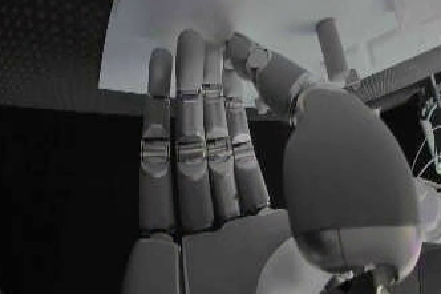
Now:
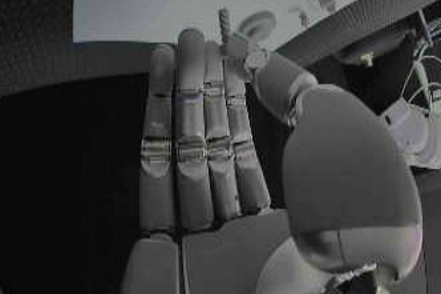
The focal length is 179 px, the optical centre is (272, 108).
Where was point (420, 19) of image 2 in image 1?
[431, 82]
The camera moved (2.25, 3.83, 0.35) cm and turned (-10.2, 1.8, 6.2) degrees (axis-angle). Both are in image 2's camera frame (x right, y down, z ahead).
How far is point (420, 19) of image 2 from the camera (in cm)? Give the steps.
Same point in image 1: (431, 82)
Lens distortion: too large to triangulate
Depth by eye ≈ 84.4 cm
